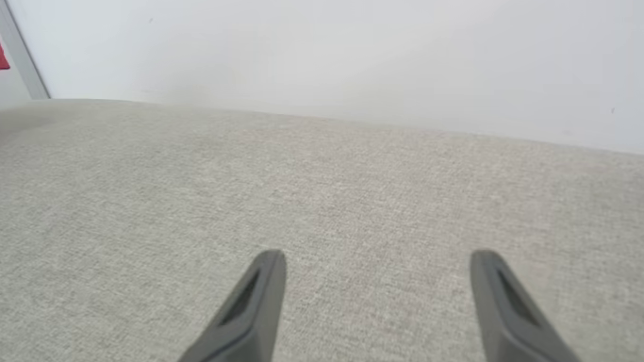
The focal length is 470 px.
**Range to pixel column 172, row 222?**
10.0in

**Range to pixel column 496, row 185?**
10.1in

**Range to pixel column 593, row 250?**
7.5in

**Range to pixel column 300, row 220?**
9.5in

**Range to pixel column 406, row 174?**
11.0in

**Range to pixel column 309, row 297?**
7.4in

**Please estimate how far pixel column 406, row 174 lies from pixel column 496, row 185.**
2.1in

